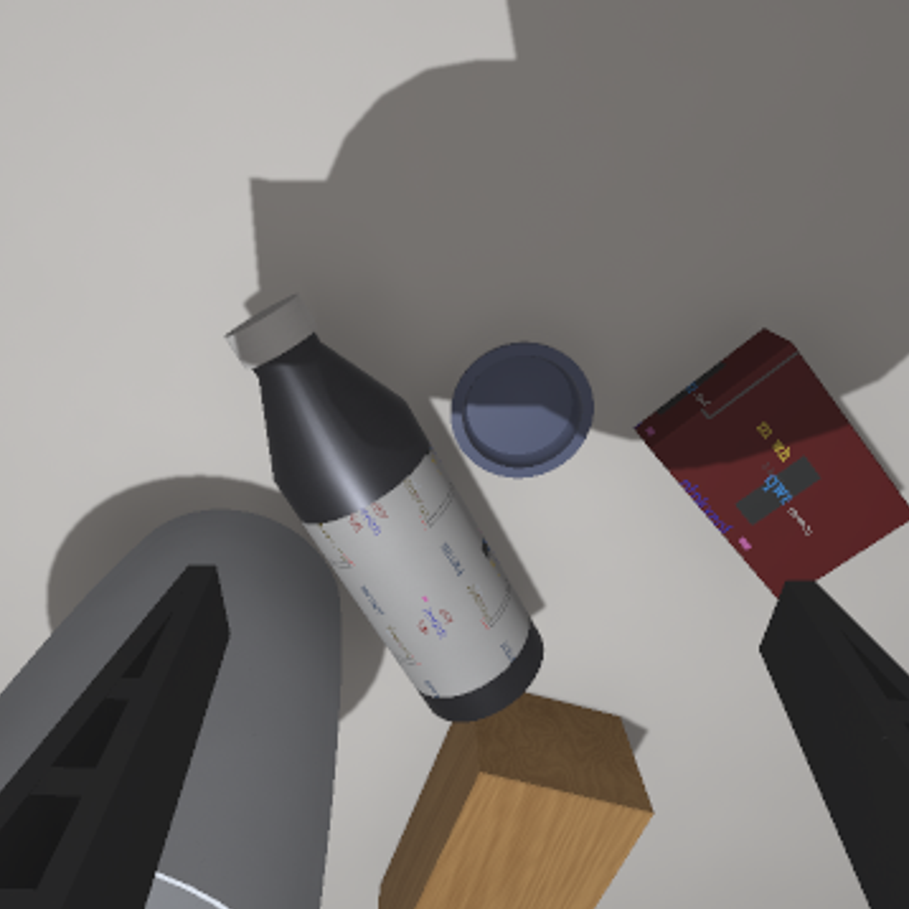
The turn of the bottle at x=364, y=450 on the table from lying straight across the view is 63°.
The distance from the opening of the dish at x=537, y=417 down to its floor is 8 mm.
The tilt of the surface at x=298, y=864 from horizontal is 90°.
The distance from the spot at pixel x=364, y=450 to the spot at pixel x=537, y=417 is 85 mm.
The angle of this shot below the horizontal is 66°.
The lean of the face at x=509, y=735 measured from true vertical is 0°.
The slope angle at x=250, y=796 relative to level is 89°.
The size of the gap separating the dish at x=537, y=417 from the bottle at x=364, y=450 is 11 mm.
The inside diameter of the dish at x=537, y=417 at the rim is 48 mm.
